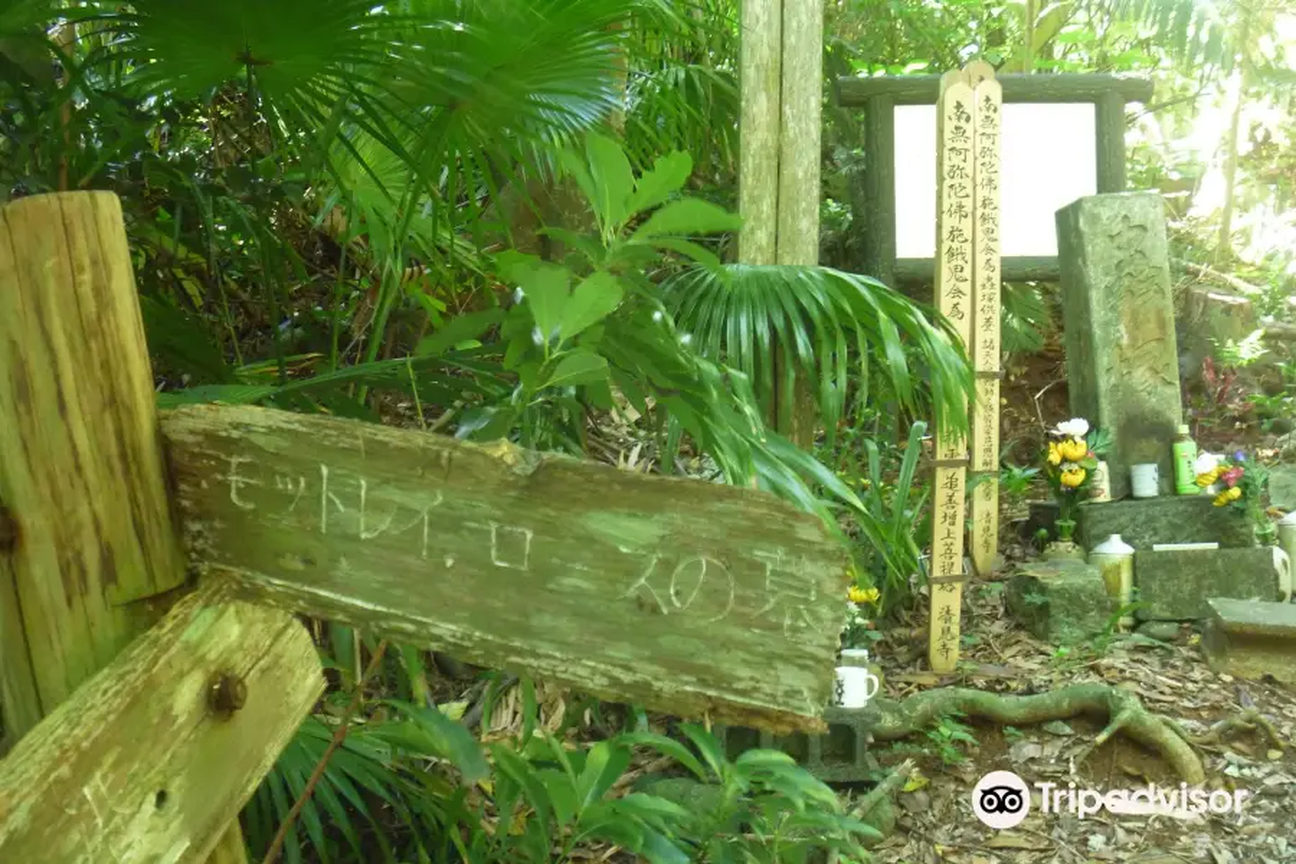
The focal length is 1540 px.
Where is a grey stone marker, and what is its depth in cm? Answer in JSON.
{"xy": [1121, 327], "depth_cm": 457.3}
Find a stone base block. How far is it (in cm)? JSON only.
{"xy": [1162, 523], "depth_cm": 443.5}
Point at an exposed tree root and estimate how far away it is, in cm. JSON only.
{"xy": [1041, 713], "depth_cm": 366.3}
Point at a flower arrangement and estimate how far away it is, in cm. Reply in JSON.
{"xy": [1072, 467], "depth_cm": 442.7}
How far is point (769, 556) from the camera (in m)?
1.908
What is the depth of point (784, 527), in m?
1.907
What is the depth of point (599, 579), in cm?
193.2
